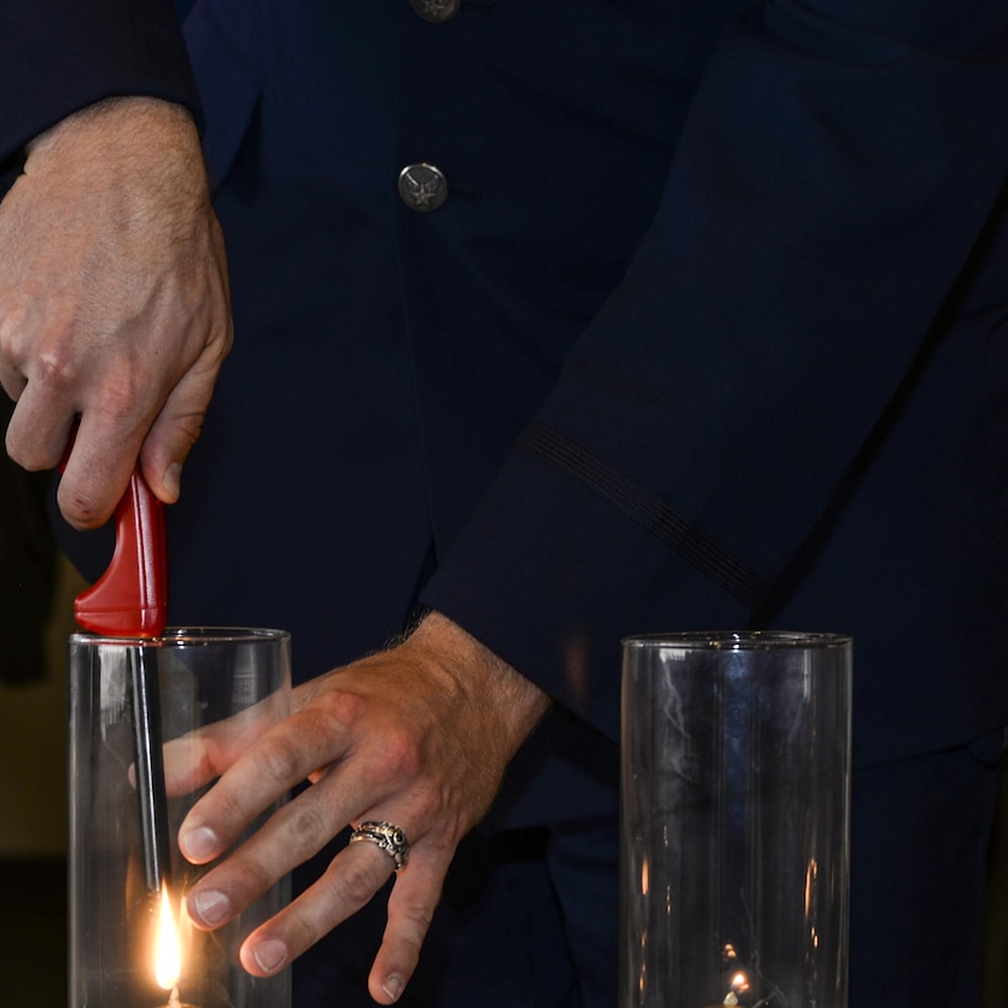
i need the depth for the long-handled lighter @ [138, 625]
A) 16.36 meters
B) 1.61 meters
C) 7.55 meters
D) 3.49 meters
B)
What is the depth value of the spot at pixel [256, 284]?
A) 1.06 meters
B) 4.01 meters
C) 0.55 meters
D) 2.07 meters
D)
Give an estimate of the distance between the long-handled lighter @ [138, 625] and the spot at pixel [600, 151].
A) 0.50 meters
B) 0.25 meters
A)
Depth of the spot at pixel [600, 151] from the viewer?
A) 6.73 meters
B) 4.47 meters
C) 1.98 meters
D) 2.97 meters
C)
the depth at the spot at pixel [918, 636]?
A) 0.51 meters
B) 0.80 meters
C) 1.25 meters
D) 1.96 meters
D)
